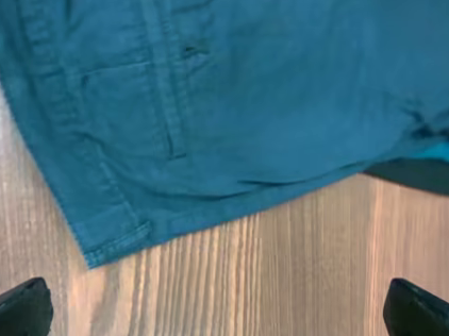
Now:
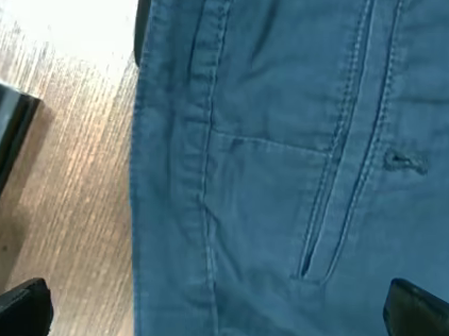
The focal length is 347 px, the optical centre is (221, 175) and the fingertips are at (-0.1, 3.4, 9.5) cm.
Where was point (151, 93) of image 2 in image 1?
[6, 65]
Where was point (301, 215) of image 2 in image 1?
[149, 110]
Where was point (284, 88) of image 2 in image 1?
[98, 29]
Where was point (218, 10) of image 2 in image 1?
out of view
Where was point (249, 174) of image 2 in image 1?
[104, 97]
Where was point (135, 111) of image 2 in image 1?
[0, 83]
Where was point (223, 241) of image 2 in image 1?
[109, 153]
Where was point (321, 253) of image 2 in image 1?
[175, 131]
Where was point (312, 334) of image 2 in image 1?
[197, 189]
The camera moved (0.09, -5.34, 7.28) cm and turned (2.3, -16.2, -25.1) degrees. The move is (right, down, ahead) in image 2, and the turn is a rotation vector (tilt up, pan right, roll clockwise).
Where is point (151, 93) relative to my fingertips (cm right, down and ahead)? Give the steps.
In image 1: (6, 65)
Lens distortion: small
Corrected for the turn = (6, 65) rotated by (-2.3, 16.2, 25.1) degrees = (177, 38)
Disparity in y = 38 - 93 = -55 px
Pixels from centre = 38 - 175 = -137 px
Depth = (focal length * move down - pixels from centre * move ahead) / disparity = (347 * (-5.34) - (-137) * 7.28) / (-55) = (-1852.98 - (-997.36)) / (-55) = -855.62 / (-55) = 15.6 cm
Right of the camera = (x - centre x) * depth / focal length = (151 - 221) * 15.6 / 347 = -3.1 cm
Down from the camera = (y - centre y) * depth / focal length = (93 - 175) * 15.6 / 347 = -3.7 cm
Offset = (right, down, depth) - fingertips = (-3.1, -3.7, 15.6) - (-0.1, 3.4, 9.5) = (-3.0, -7.1, 6.1) cm
If I closed now, would that point be between the fingertips? no
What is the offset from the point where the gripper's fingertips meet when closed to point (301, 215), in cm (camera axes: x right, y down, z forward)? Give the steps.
In image 1: (149, 110)
Lens distortion: small
Corrected for the turn = (149, 110) rotated by (-2.3, 16.2, 25.1) degrees = (276, 121)
Disparity in y = 121 - 215 = -94 px
Pixels from centre = 121 - 175 = -54 px
Depth = (focal length * move down - pixels from centre * move ahead) / disparity = (347 * (-5.34) - (-54) * 7.28) / (-94) = (-1852.98 - (-393.12)) / (-94) = -1459.86 / (-94) = 15.5 cm
Right of the camera = (x - centre x) * depth / focal length = (301 - 221) * 15.5 / 347 = 3.6 cm
Down from the camera = (y - centre y) * depth / focal length = (215 - 175) * 15.5 / 347 = 1.8 cm
Offset = (right, down, depth) - fingertips = (3.6, 1.8, 15.5) - (-0.1, 3.4, 9.5) = (3.7, -1.6, 6.0) cm
If I closed now, would that point be between the fingertips? no
